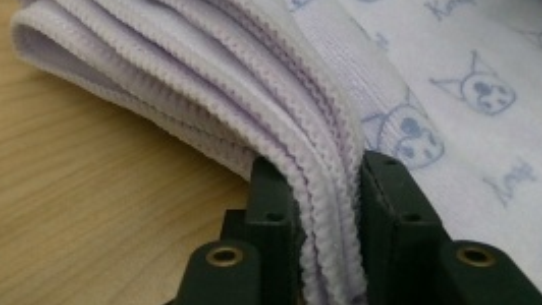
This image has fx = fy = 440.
the spot at pixel (292,177) range from camera: 9.0 cm.
the spot at pixel (139,127) distance from the spot at pixel (76,5): 4.4 cm.
the spot at pixel (106,127) / the spot at pixel (208,1) distance: 5.8 cm.
the spot at pixel (80,110) range from camera: 14.4 cm.
depth reading for the spot at pixel (106,127): 14.2 cm.
the spot at pixel (453,295) ↔ the spot at pixel (80,110) distance: 12.4 cm.
